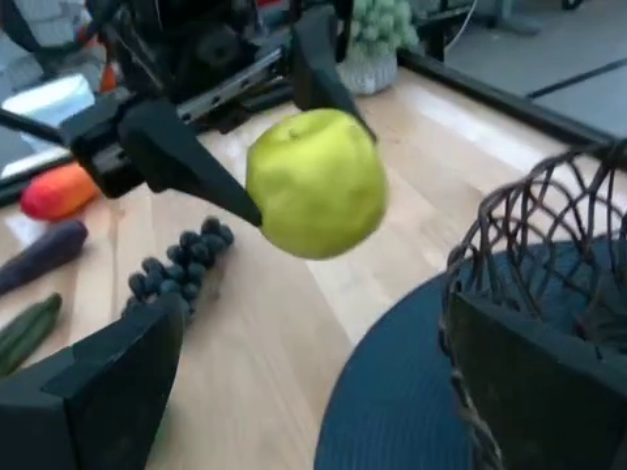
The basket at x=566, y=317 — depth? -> 28.5 cm
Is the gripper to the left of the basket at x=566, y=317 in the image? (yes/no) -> Yes
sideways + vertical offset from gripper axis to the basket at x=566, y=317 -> 18.8 cm right, 9.6 cm down
